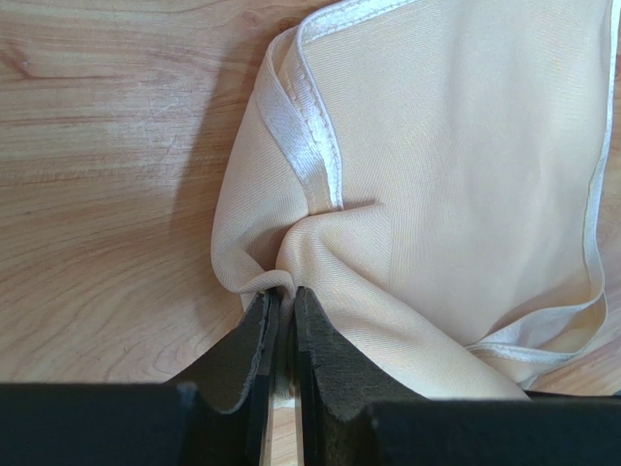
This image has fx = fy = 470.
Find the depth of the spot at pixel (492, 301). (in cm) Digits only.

25.3

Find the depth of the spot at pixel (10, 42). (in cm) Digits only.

10.2

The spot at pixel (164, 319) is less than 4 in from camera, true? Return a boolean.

False

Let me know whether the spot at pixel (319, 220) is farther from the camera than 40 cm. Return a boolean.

False

